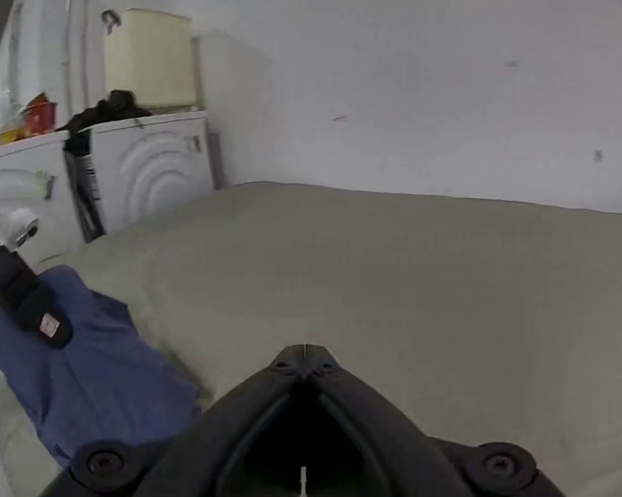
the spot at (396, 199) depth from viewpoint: 87.7 cm
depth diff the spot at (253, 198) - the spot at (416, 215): 25.4 cm
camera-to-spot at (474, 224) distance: 62.6 cm
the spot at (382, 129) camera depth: 94.7 cm
